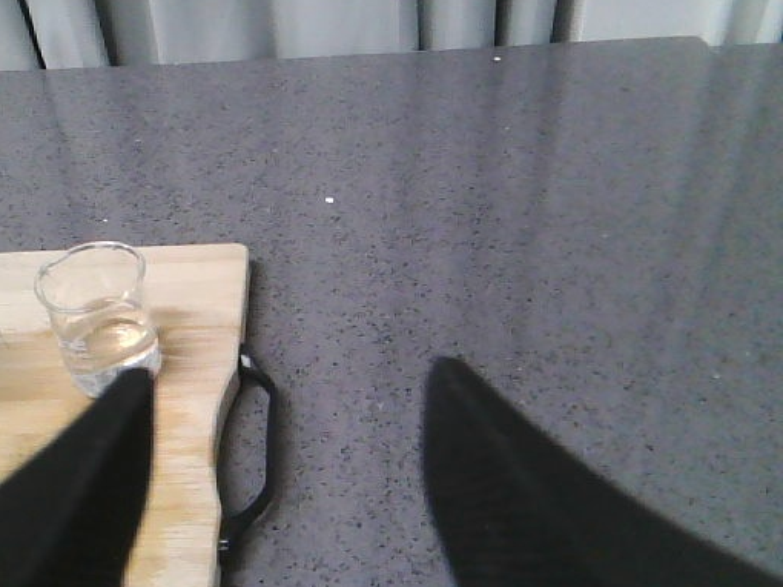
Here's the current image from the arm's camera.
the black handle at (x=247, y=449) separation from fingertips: 10 inches
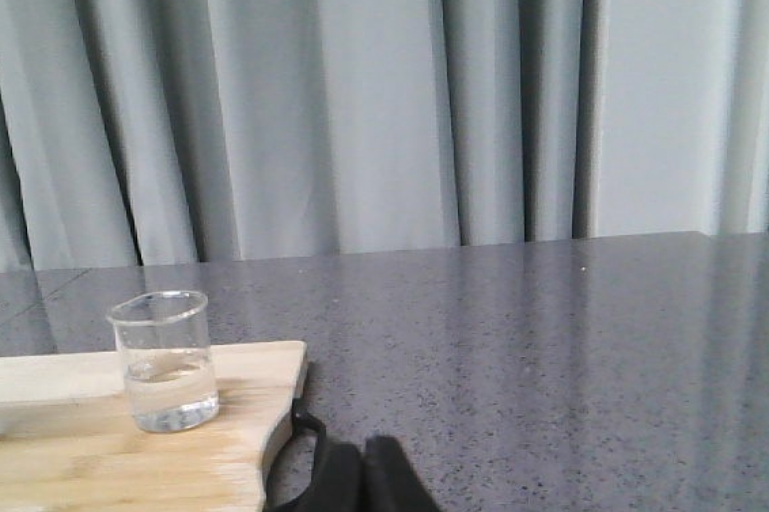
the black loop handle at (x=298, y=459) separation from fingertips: 9 inches
